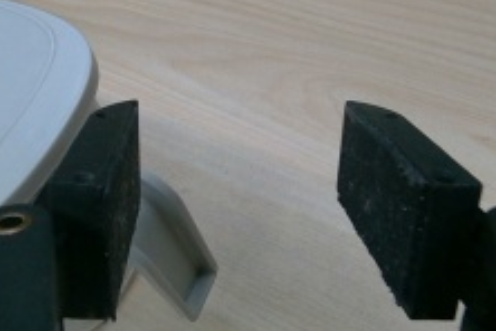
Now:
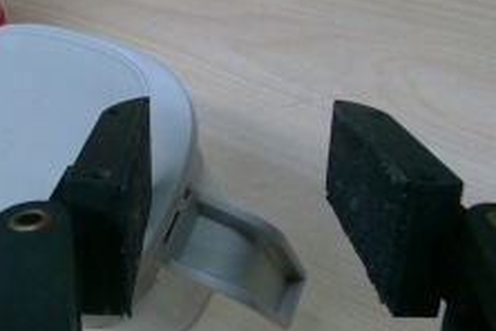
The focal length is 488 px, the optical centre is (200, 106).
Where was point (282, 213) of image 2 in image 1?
[204, 218]
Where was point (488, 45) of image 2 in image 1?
[405, 71]
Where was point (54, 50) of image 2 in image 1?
out of view
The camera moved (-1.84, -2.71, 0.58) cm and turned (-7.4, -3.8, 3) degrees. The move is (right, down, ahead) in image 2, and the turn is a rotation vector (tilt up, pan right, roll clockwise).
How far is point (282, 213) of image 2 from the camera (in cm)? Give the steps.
In image 1: (204, 218)
Lens distortion: small
With the camera's turn undone = (204, 218) rotated by (7.4, 3.8, -3) degrees = (240, 152)
Parallax in y = 152 - 213 = -61 px
Pixels from centre = 152 - 106 = 46 px
Depth = (focal length · move down - pixels from centre · move ahead) / parallax = (488 · (-2.71) - 46 · 0.58) / (-61) = (-1322.48 - 26.68) / (-61) = -1349.16 / (-61) = 22.1 cm
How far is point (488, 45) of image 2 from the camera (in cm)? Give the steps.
In image 1: (405, 71)
Lens distortion: small
With the camera's turn undone = (405, 71) rotated by (7.4, 3.8, -3) degrees = (445, -8)
Parallax in y = -8 - 45 = -53 px
Pixels from centre = -8 - 106 = -114 px
Depth = (focal length · move down - pixels from centre · move ahead) / parallax = (488 · (-2.71) - (-114) · 0.58) / (-53) = (-1322.48 - (-66.12)) / (-53) = -1256.36 / (-53) = 23.7 cm
